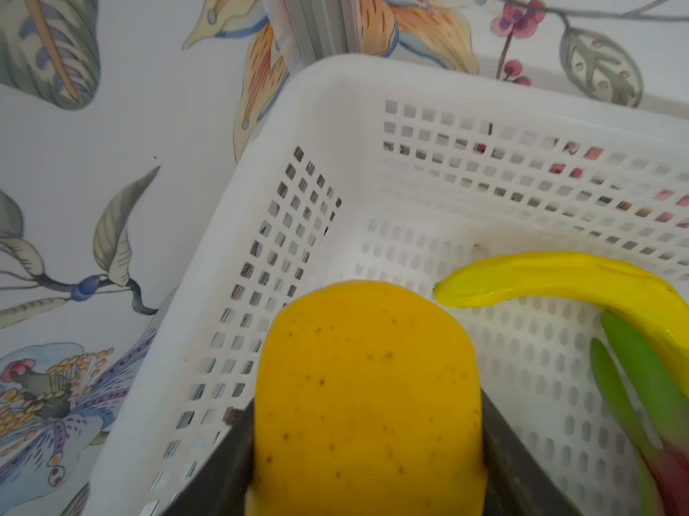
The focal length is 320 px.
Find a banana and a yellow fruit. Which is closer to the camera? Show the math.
Banana: at (608, 283), depth ~ 18.7 cm
Yellow fruit: at (362, 341), depth ~ 6.9 cm
Comparison: 6.9 < 18.7
Answer: yellow fruit
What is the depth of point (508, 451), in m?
0.07
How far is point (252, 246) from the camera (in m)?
0.15
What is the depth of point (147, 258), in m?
0.19
